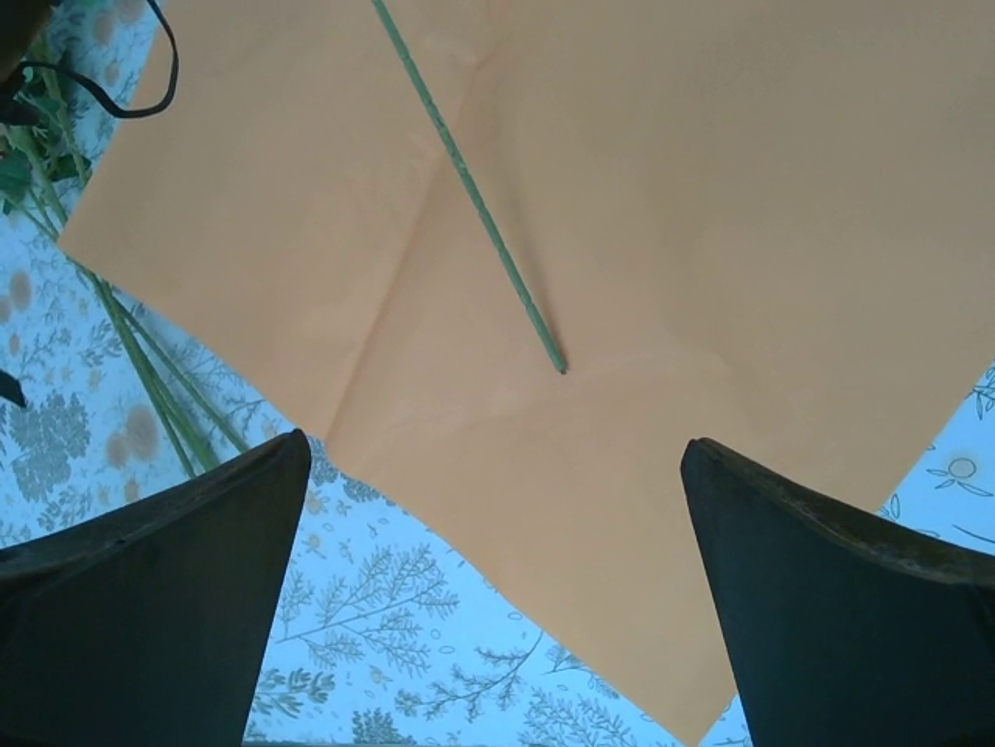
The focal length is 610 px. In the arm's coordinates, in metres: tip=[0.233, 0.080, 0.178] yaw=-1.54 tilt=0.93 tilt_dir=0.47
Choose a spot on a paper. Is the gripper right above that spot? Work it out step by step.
Paper: at (737, 193)
Going straight down, the gripper lands at: (670, 395)
Gap right in the picture ≈ 0.029 m
Gap up in the picture ≈ 0.092 m
Picture right, in the arm's axes = (cos(yaw), sin(yaw)) = (cos(-1.54), sin(-1.54)) = (0.031, -1.000)
Picture up, in the arm's axes = (-sin(yaw), cos(yaw)) = (1.000, 0.031)
Move = gap right × picture right + gap up × picture up = 0.029 × (0.031, -1.000) + 0.092 × (1.000, 0.031) = (0.093, -0.026) m
New position = tip + move = (0.233, 0.080) + (0.093, -0.026) = (0.326, 0.054) m
Length of the move = √(0.093² + (-0.026)²) = 0.097 m
Lined up (within 0.02 m)? 0.097 ≥ 0.02, so no
